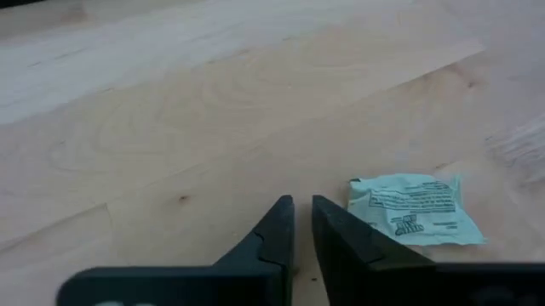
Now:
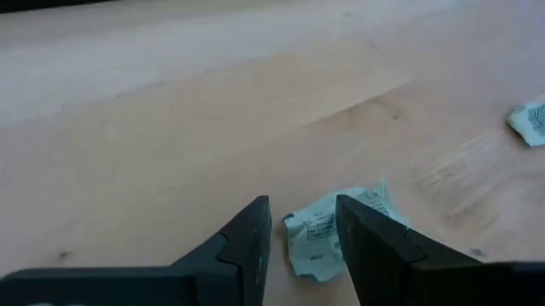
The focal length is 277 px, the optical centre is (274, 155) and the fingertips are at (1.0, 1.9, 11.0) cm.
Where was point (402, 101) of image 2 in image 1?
[477, 69]
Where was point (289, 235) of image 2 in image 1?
[351, 195]
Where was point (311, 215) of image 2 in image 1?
[376, 186]
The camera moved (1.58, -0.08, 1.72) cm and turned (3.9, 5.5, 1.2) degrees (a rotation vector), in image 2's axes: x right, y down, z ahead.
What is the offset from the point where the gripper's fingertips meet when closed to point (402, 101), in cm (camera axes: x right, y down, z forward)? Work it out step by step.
In image 1: (477, 69)
Lens distortion: too large to triangulate
Depth by eye ≈ 15.9 cm
Right of the camera = (x − centre x) × depth / focal length = (402 − 274) × 15.9 / 277 = 7.3 cm
Down from the camera = (y − centre y) × depth / focal length = (101 − 155) × 15.9 / 277 = -3.1 cm
Offset = (right, down, depth) − fingertips = (7.3, -3.1, 15.9) − (1.0, 1.9, 11.0) = (6.3, -5.0, 4.9) cm
Between the fingers? no
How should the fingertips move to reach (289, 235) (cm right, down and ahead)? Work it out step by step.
In image 1: (351, 195)
Lens distortion: small
Corrected for the turn = (351, 195) rotated by (-3.9, -5.5, -1.2) degrees = (325, 212)
Disparity in x = 325 − 289 = 36 px
Pixels from centre = 325 − 274 = 51 px
Depth = (focal length × move right − pixels from centre × move ahead) / disparity = (277 × 1.58 − 51 × 1.72) / 36 = (437.66 − 87.72) / 36 = 349.94 / 36 = 9.7 cm
Right of the camera = (x − centre x) × depth / focal length = (289 − 274) × 9.7 / 277 = 0.5 cm
Down from the camera = (y − centre y) × depth / focal length = (235 − 155) × 9.7 / 277 = 2.8 cm
Offset = (right, down, depth) − fingertips = (0.5, 2.8, 9.7) − (1.0, 1.9, 11.0) = (-0.5, 0.9, -1.3) cm
Between the fingers? yes
